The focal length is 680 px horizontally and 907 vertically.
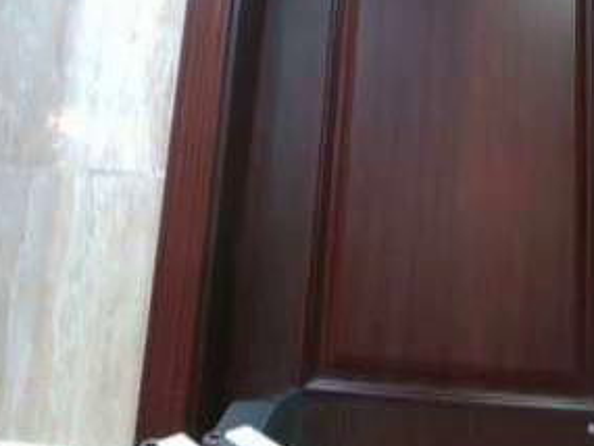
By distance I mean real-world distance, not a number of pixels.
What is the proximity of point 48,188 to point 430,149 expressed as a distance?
0.558 meters

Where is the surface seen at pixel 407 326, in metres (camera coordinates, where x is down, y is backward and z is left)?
(0.114, -0.996, -0.167)

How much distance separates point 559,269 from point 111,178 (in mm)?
666

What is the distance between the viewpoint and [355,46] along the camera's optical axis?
3.572ft

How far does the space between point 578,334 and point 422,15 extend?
455mm

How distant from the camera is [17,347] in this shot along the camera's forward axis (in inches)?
39.54

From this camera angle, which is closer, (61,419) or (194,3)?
(61,419)

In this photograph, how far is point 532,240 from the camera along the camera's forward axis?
0.986 meters

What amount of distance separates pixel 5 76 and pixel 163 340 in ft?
1.354

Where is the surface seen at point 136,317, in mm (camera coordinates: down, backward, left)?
(95, -984, 211)

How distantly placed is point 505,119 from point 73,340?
2.196 ft

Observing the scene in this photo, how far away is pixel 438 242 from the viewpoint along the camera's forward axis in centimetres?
101.0

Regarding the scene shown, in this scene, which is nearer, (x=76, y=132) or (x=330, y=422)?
(x=330, y=422)

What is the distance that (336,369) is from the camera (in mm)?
1003

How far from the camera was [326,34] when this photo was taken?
1.101 metres

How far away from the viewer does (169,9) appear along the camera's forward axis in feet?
3.539

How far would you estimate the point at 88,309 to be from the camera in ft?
3.276

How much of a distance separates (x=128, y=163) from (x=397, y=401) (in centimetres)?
46.7

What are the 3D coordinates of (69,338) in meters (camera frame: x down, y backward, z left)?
(0.116, -0.994, 0.298)

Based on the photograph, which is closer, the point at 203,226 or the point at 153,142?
the point at 203,226

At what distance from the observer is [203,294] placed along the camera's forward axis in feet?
3.122
